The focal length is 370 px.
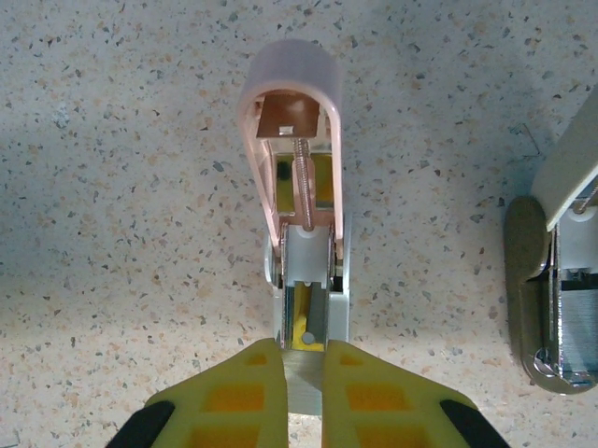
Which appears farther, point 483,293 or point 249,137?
point 483,293

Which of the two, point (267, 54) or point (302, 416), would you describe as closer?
point (267, 54)

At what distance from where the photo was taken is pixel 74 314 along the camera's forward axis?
0.153 m

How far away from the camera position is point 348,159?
13.5 centimetres

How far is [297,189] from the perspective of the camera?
10.1cm

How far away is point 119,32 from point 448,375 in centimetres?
18.5

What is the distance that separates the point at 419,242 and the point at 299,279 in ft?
0.154

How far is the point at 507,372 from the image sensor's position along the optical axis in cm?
12.9

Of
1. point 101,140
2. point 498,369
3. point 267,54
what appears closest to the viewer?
point 267,54

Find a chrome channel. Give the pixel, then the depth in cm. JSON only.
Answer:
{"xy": [554, 308], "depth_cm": 11.0}

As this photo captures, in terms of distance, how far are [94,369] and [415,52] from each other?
178mm

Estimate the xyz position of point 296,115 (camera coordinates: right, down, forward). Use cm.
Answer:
(-0.1, -2.3, 7.5)

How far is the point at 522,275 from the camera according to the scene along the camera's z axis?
116mm

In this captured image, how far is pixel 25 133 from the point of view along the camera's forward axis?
0.155m

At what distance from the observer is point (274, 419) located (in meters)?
0.058

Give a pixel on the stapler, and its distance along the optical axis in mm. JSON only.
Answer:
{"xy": [306, 250], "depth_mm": 116}

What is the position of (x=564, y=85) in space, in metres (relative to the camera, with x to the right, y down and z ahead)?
(0.091, -0.049, 0.124)

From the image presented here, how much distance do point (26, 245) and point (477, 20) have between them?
0.200 meters

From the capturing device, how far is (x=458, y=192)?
130 millimetres
